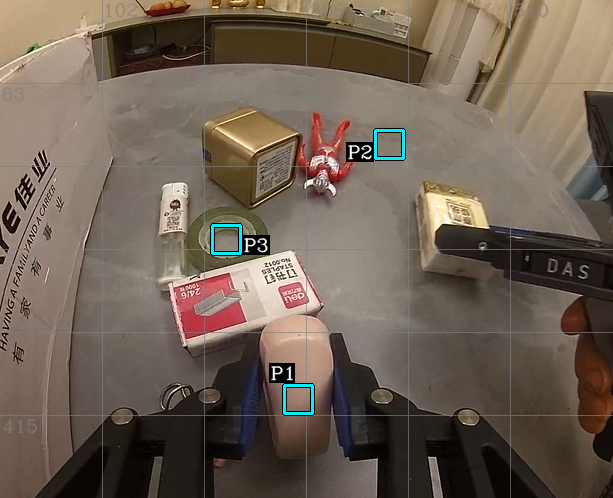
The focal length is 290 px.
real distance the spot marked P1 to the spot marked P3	4 in
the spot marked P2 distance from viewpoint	11 in
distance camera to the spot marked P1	3 in
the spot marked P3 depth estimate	7 in
